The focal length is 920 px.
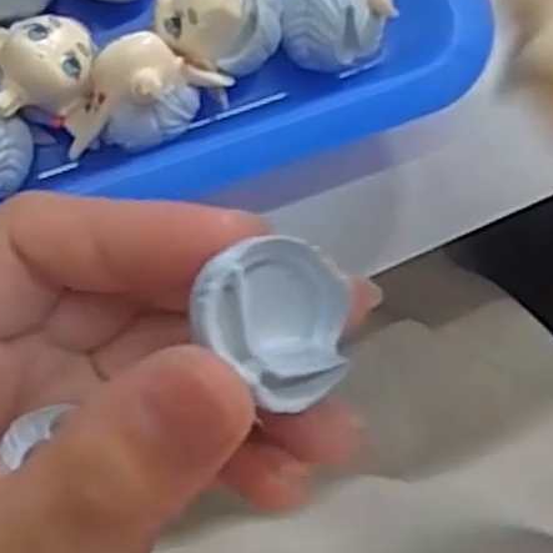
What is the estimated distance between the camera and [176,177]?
19.6 cm

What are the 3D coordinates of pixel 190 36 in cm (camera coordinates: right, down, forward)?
(-1.9, -5.2, 19.9)

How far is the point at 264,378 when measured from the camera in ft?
0.427

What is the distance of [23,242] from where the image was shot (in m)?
0.147

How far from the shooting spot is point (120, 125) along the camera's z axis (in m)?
0.195

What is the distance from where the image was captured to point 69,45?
187 millimetres

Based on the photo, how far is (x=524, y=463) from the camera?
0.285 metres

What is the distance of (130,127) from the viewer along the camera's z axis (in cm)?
19.5

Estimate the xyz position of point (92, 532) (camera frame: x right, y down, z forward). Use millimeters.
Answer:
(-25, 35, 126)

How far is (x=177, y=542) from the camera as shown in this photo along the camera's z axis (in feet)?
0.843

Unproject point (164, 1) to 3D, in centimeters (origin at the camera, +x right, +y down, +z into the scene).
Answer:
(-2.5, -6.1, 19.9)

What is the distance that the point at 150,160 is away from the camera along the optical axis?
7.82 inches
